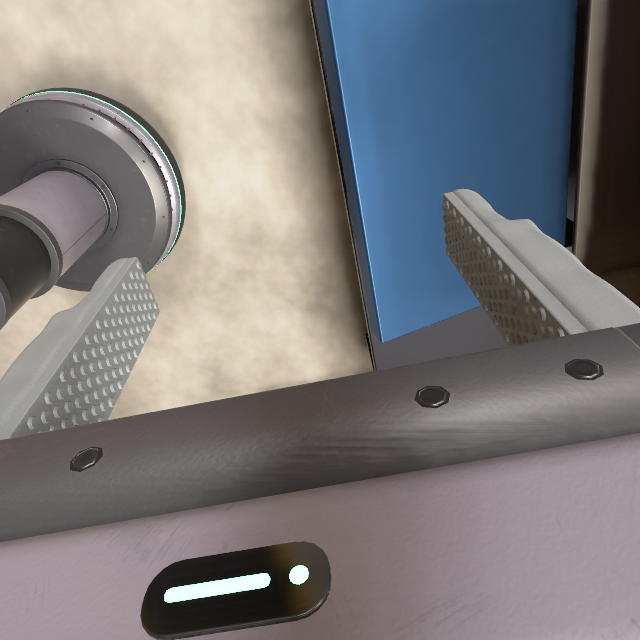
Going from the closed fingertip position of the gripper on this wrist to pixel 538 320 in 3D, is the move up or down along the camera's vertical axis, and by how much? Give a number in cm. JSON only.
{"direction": "down", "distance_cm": 2.4}

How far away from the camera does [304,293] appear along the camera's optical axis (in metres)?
1.471

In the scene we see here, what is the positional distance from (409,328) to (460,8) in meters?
0.212

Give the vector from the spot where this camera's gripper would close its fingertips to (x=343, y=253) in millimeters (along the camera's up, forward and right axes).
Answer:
(164, 1229, 76)

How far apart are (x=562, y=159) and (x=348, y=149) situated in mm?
171

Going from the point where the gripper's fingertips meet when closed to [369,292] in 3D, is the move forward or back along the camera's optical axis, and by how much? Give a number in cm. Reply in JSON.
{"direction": "forward", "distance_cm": 18.5}

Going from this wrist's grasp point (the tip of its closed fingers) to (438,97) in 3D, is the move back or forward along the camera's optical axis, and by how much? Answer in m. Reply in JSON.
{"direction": "forward", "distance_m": 0.132}

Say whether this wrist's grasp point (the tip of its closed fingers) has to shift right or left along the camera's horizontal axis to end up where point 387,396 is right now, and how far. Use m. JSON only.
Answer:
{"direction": "right", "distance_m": 0.019}

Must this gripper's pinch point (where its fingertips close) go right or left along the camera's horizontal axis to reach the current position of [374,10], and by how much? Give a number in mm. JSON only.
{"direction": "right", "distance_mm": 40}

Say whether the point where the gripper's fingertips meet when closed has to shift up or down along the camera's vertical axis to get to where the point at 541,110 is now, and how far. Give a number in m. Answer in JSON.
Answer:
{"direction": "up", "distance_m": 0.121}

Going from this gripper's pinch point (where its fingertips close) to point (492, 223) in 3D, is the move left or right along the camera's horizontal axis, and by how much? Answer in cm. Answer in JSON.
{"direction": "right", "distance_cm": 5.8}

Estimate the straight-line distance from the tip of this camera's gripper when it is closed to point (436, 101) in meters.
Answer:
0.194

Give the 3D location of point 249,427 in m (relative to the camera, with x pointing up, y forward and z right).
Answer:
(-0.015, 0.071, -0.010)

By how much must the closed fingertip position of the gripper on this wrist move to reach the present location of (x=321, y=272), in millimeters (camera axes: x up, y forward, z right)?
(113, 1255, 14)

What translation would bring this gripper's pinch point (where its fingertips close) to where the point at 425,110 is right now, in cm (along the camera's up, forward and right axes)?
(10.9, 13.3, 7.6)

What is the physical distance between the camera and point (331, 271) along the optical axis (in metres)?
1.439

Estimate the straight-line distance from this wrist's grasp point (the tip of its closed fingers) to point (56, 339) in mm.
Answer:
85

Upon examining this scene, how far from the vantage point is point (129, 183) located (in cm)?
102.6

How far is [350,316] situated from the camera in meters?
1.516

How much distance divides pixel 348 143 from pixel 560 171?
0.173 meters
